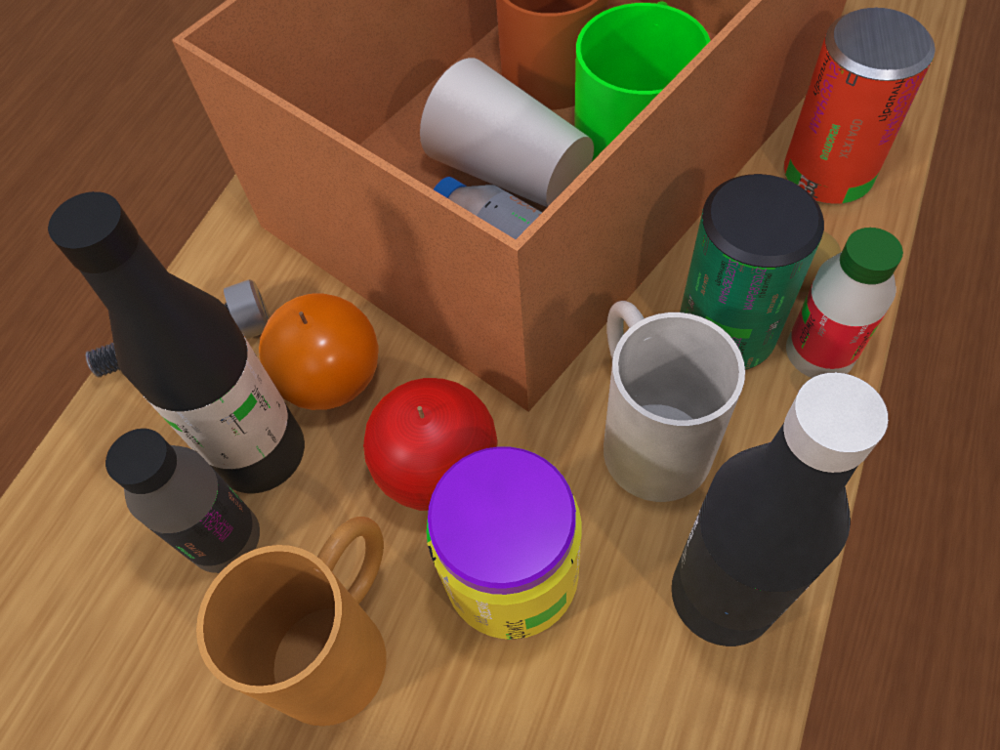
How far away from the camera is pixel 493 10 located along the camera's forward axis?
716 millimetres

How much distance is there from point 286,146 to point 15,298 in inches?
55.12

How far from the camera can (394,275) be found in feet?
1.74

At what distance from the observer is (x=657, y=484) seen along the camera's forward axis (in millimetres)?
490

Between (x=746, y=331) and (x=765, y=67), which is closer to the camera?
(x=746, y=331)

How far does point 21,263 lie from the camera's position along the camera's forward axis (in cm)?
167.3

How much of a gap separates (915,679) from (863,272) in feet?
3.17

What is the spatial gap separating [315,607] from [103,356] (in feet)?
0.75

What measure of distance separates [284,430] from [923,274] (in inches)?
54.31

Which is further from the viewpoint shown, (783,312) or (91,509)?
(91,509)

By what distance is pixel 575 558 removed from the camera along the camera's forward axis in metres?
0.41

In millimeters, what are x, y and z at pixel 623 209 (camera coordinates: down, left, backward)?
(-95, -71, -484)

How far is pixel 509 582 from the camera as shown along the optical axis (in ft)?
1.28

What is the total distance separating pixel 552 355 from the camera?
0.52m

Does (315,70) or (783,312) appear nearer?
(783,312)

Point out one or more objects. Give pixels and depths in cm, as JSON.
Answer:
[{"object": "can", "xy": [752, 259], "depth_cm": 45.0}, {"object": "bottle", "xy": [182, 499], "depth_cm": 42.9}]

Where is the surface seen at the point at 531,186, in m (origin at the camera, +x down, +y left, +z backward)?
(-0.131, -0.022, -0.580)

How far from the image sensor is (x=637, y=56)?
0.63m
